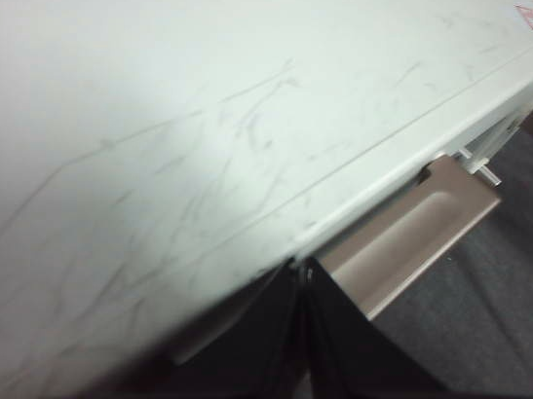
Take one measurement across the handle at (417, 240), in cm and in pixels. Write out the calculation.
Real size ≈ 2.3 cm
Endpoints: (388, 207), (435, 260)
Size in pixels = sqrt((435 - 388)^2 + (260 - 207)^2) = 71 px
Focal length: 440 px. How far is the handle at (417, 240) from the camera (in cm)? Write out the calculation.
Depth = focal length * real size / size in pixels = 440 * 2.3 / 71 = 14.3 cm
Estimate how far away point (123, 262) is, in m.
0.111
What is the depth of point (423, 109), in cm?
16.4
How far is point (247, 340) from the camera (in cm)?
7.9
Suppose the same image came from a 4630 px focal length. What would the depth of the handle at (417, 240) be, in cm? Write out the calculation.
Depth = focal length * real size / size in pixels = 4630 * 2.3 / 71 = 150.0 cm
